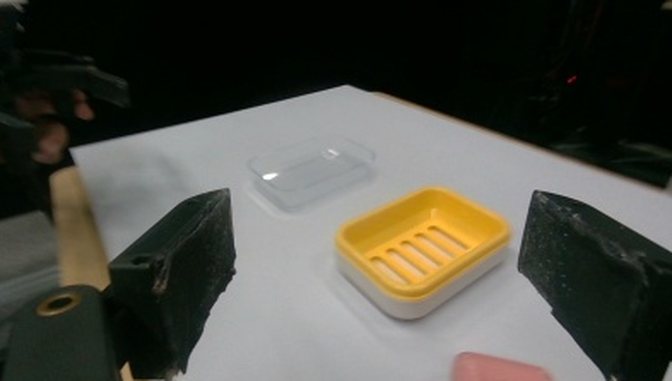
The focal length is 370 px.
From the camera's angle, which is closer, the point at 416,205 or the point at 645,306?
the point at 645,306

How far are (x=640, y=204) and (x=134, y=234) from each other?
0.511 meters

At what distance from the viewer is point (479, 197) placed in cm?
39.8

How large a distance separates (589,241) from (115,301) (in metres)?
0.089

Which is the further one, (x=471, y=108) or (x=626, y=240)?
(x=471, y=108)

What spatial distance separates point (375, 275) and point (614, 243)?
20.0 centimetres

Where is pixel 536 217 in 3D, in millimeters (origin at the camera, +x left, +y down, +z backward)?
(-50, 7, -92)

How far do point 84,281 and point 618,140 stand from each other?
206.2 centimetres

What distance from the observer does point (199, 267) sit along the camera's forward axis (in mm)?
77

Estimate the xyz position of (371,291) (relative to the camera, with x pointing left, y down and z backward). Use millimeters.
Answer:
(-26, 73, -270)

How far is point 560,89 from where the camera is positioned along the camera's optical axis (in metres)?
1.710

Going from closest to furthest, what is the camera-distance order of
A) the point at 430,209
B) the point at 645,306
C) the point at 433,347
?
the point at 645,306 < the point at 433,347 < the point at 430,209

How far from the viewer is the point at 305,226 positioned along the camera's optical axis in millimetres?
370

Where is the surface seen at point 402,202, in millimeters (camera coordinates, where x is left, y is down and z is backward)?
(-61, 11, -338)

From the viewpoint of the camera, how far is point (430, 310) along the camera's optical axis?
259 millimetres

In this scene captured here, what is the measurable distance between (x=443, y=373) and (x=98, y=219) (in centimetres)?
36.8

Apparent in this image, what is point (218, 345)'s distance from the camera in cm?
25.6

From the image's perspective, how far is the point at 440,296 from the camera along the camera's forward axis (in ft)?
0.850

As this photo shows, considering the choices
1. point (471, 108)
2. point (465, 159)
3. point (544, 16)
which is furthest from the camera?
point (471, 108)

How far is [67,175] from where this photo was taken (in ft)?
1.582

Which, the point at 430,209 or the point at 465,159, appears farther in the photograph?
the point at 465,159

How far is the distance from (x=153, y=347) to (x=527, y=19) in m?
1.994

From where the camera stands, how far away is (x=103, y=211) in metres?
0.409
